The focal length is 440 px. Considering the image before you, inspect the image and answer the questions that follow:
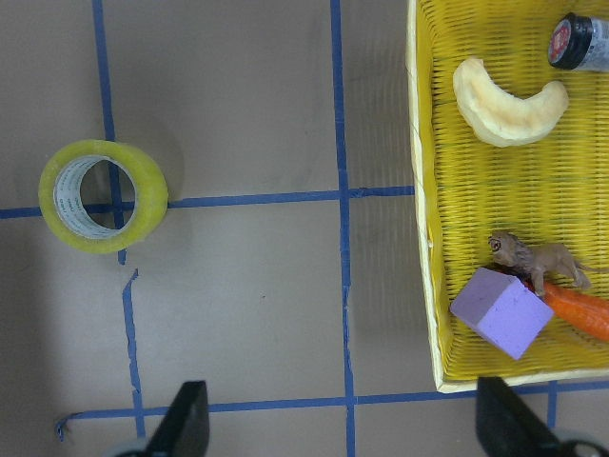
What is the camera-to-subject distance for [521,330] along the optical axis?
42.0 centimetres

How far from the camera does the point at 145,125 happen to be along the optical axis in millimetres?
463

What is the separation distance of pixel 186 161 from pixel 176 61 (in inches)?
4.00

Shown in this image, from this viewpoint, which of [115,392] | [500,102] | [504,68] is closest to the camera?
[500,102]

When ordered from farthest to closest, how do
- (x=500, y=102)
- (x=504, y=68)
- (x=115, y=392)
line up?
(x=115, y=392) → (x=504, y=68) → (x=500, y=102)

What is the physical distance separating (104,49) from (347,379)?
0.44 meters

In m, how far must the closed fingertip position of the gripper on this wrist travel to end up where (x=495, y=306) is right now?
0.30

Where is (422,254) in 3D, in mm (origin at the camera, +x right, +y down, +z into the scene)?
(109, 23, 410)

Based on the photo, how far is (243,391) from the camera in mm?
504

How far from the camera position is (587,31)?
40.5 cm

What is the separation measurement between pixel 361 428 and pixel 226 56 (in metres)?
0.44

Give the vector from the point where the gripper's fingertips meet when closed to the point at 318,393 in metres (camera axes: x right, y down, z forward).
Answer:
(0.002, 0.130, 0.345)

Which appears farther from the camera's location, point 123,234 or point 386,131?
point 386,131

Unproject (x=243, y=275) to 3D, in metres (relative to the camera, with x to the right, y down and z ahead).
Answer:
(-0.069, 0.050, 0.485)

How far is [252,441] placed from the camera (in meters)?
0.51

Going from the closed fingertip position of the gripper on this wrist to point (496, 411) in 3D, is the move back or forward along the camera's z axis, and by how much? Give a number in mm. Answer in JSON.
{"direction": "back", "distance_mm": 30}

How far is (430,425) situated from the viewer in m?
0.51

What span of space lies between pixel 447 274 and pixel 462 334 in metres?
0.07

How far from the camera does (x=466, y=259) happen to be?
1.562 ft

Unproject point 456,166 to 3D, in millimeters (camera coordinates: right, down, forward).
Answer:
(159, -67, 465)

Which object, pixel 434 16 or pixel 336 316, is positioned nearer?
pixel 434 16

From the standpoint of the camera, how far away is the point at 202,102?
45.9 centimetres

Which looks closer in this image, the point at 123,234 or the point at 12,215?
the point at 123,234

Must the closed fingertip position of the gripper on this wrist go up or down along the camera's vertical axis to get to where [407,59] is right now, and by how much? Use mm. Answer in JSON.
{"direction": "up", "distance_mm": 212}

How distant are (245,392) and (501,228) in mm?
337

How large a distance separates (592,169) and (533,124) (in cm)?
10.2

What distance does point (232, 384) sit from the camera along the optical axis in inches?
19.80
